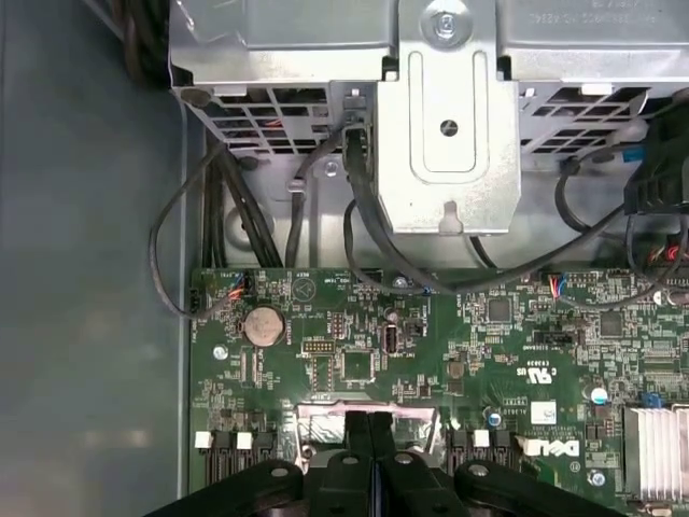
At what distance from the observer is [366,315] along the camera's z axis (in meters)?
0.22

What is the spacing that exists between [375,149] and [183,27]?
8.0 centimetres

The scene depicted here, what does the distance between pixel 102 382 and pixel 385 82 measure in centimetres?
14.3

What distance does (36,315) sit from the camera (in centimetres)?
11.2

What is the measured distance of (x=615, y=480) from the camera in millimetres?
217

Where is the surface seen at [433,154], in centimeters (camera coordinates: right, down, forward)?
(3.1, -3.7, 14.4)

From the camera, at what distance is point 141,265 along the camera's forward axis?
7.02 inches

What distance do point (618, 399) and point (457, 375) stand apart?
8.5cm

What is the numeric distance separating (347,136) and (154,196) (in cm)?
9.0

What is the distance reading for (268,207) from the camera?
0.24 meters

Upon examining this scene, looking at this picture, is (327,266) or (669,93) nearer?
(669,93)

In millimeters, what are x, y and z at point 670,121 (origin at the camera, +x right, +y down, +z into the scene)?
(129, -56, 166)

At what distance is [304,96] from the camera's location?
16.1 cm

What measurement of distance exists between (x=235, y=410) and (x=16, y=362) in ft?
0.43

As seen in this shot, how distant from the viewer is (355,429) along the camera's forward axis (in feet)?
0.46

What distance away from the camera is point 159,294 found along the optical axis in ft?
0.62

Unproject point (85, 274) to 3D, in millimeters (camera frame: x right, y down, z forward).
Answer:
(-83, 4, 138)

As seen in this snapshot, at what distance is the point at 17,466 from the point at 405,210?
0.13m

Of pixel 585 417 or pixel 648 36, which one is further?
pixel 585 417

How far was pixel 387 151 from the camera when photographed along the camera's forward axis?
0.473 ft
